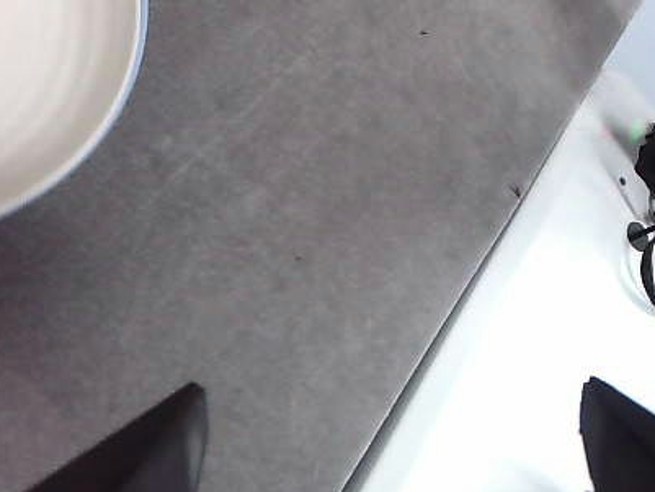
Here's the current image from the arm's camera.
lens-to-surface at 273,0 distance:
371 millimeters
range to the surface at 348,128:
376 millimeters
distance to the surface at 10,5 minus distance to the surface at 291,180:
-68 millimeters
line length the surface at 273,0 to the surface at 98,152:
121 millimeters
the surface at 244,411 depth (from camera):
315 millimeters
